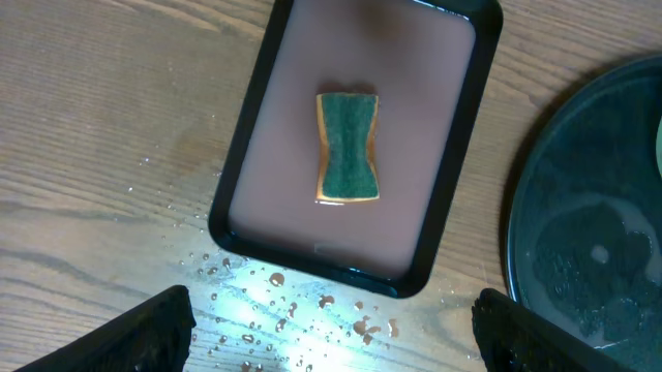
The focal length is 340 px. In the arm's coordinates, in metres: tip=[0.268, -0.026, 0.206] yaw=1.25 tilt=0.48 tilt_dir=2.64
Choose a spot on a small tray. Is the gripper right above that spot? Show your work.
Small tray: at (414, 135)
Where the gripper would land: (310, 227)
Gap right in the image ≈ 0.096 m
Gap up in the image ≈ 0.087 m
Image right, in the arm's axes = (cos(yaw), sin(yaw)) = (cos(1.25), sin(1.25)) = (0.315, 0.949)
Image up, in the arm's axes = (-sin(yaw), cos(yaw)) = (-0.949, 0.315)
Move = gap right × image right + gap up × image up = 0.096 × (0.315, 0.949) + 0.087 × (-0.949, 0.315) = (-0.052, 0.119) m
Goal = tip + move = (0.268, -0.026) + (-0.052, 0.119) = (0.216, 0.093) m
Distance to move = √((-0.052)² + 0.119²) = 0.130 m
Lined up (within 0.02 m)? 0.130 ≥ 0.02, so no
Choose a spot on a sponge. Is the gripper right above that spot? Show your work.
Sponge: at (349, 147)
Where the gripper would land: (310, 227)
Gap right in the image ≈ 0.030 m
Gap up in the image ≈ 0.071 m
Image right, in the arm's axes = (cos(yaw), sin(yaw)) = (cos(1.25), sin(1.25)) = (0.315, 0.949)
Image up, in the arm's axes = (-sin(yaw), cos(yaw)) = (-0.949, 0.315)
Move = gap right × image right + gap up × image up = 0.030 × (0.315, 0.949) + 0.071 × (-0.949, 0.315) = (-0.058, 0.051) m
Goal = tip + move = (0.268, -0.026) + (-0.058, 0.051) = (0.210, 0.025) m
Distance to move = √((-0.058)² + 0.051²) = 0.077 m
Lined up (within 0.02 m)? 0.077 ≥ 0.02, so no
